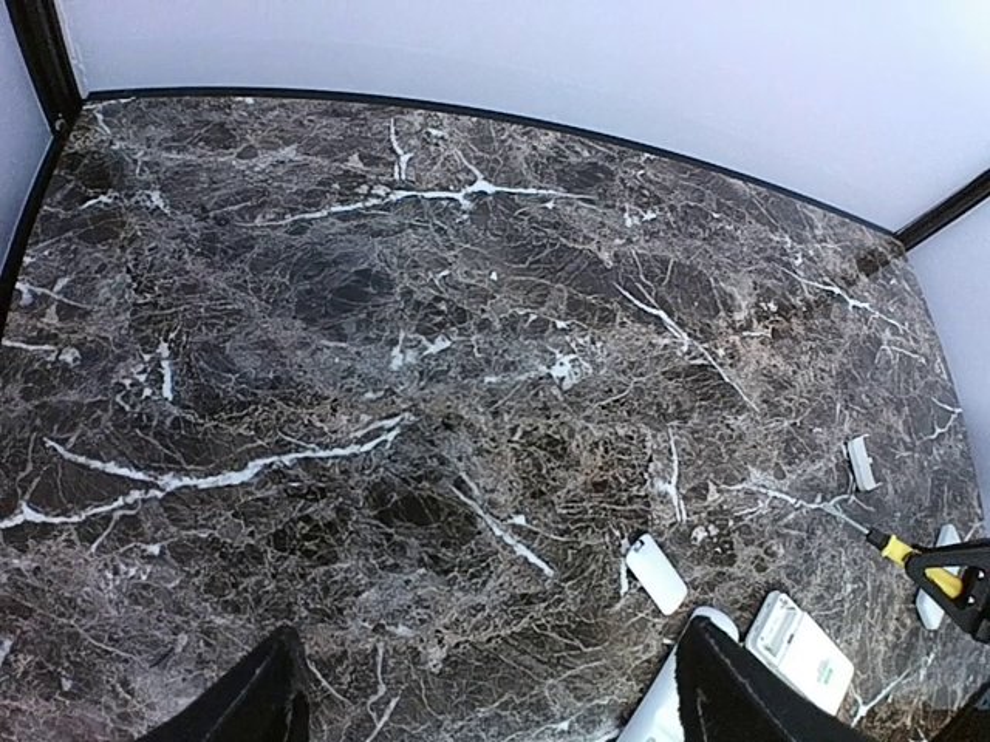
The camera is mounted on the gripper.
Question: How far are the gripper fingertips from the screwdriver?
A. 0.40 m
B. 0.83 m
Answer: A

